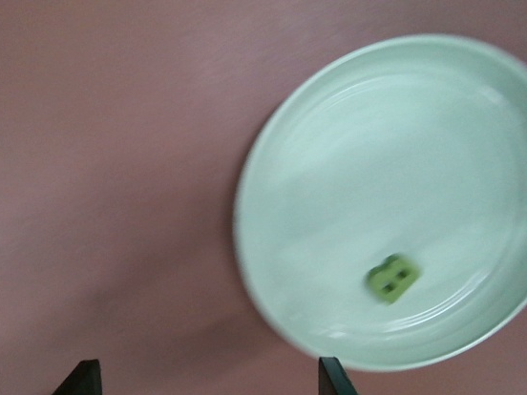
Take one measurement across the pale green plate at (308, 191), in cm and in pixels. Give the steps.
True size: about 19.9 cm
Edge pixels: (385, 41), (385, 370)
Size in pixels = 370 - 41 = 329 px
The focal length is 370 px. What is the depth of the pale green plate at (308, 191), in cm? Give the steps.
Distance from the camera = focal length * true size / size in pixels = 370 * 19.9 / 329 = 22.4 cm
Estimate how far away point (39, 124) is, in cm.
21.8
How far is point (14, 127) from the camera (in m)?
0.218
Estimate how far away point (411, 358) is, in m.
0.244
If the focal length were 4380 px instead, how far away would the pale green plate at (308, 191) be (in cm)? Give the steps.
Distance from the camera = focal length * true size / size in pixels = 4380 * 19.9 / 329 = 264.9 cm
